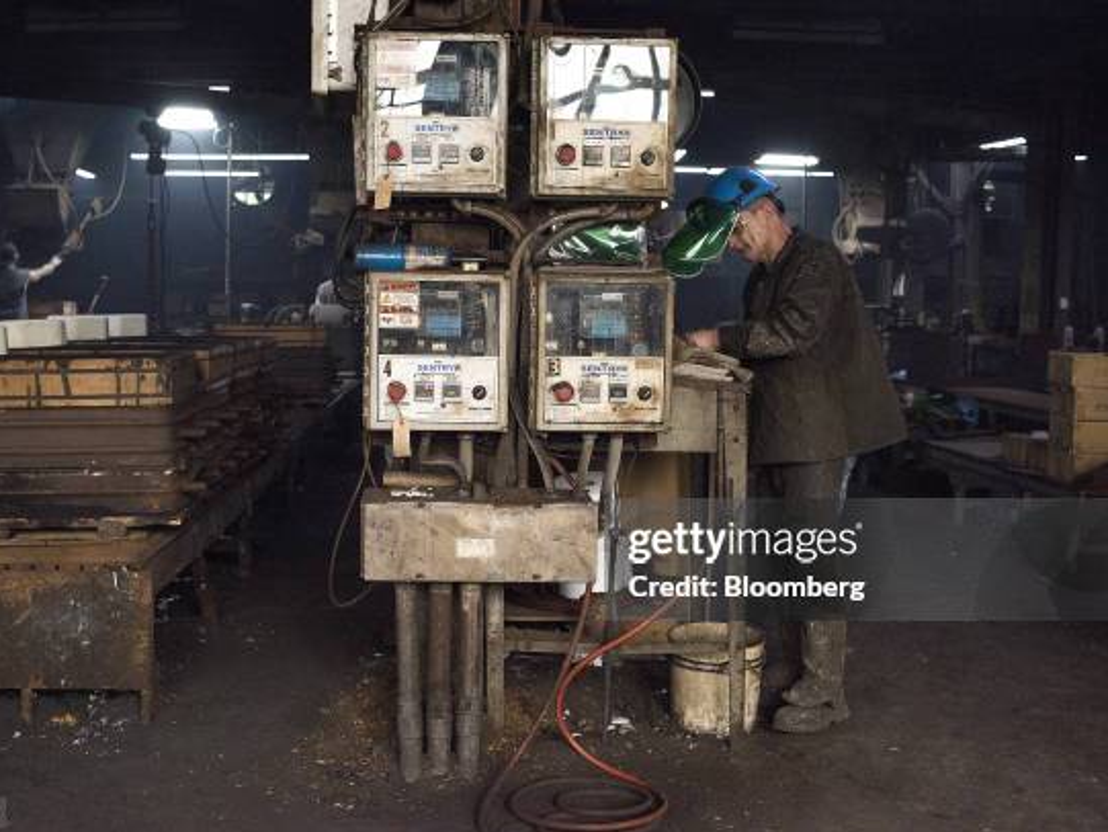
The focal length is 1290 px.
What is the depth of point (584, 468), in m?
3.980
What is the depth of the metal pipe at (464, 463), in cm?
397.5
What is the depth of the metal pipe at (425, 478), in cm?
393.4
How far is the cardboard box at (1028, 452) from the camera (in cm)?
644.5
